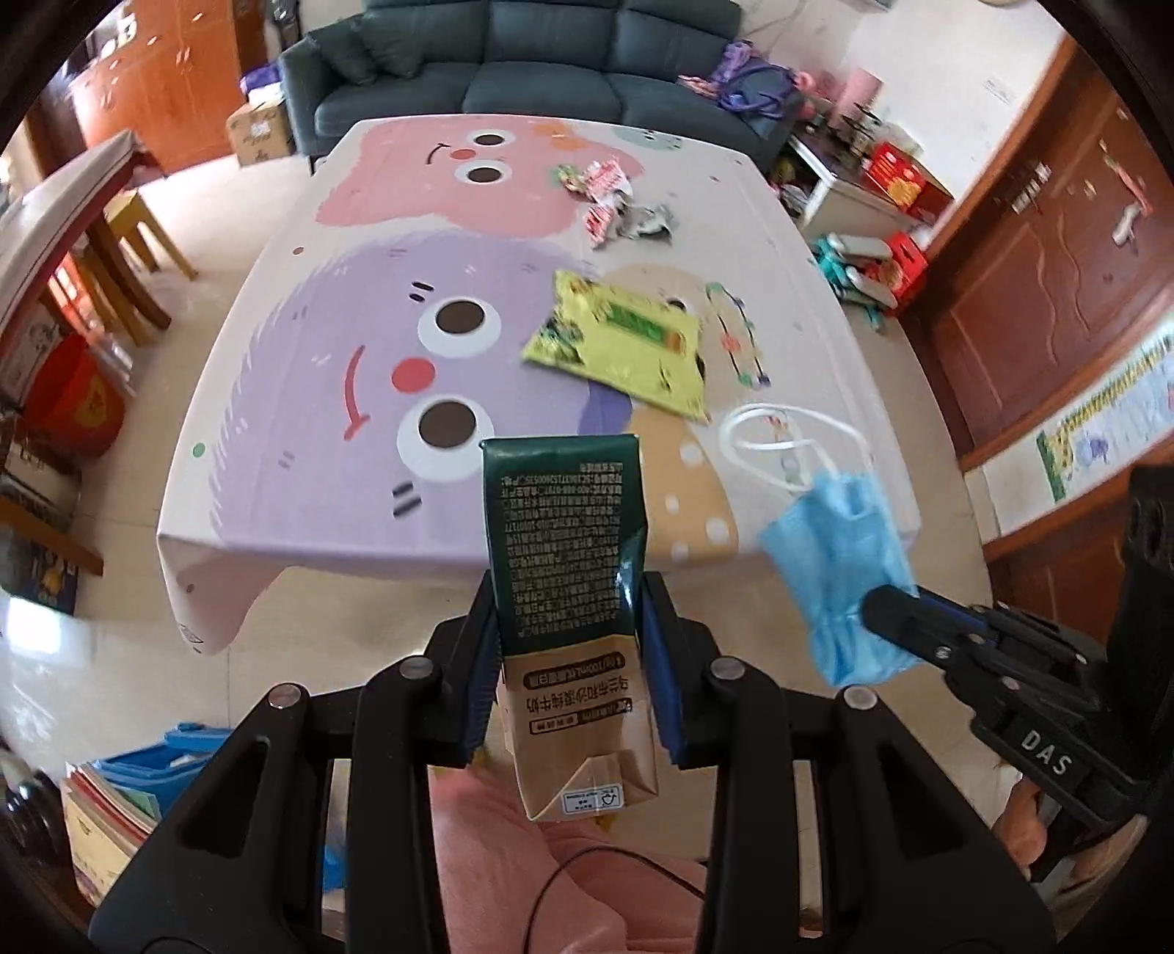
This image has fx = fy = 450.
**Question:** Estimate the yellow-green snack bag's real width, not how big it looks in the image. Reply in plain English.
**Answer:** Probably around 12.9 cm.

**Question:** Say which is more distant from the camera: the yellow-green snack bag or the green-and-tan drink carton. Reply in plain English.
**Answer:** The yellow-green snack bag is more distant.

